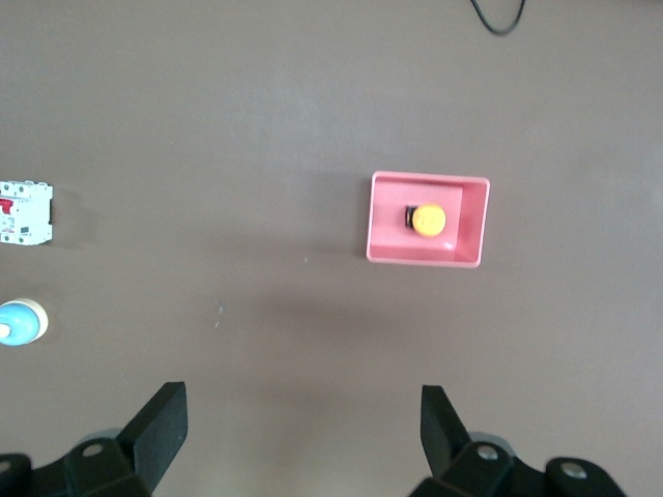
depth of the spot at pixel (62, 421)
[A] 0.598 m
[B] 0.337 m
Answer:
A
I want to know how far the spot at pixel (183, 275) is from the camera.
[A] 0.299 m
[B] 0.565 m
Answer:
B
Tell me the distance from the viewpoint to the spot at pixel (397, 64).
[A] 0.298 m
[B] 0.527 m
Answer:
B
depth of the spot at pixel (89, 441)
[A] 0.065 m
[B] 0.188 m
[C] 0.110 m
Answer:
C
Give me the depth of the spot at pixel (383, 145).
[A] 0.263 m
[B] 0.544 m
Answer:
B
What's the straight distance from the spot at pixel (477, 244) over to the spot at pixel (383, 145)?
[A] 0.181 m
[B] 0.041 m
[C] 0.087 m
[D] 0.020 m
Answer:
A
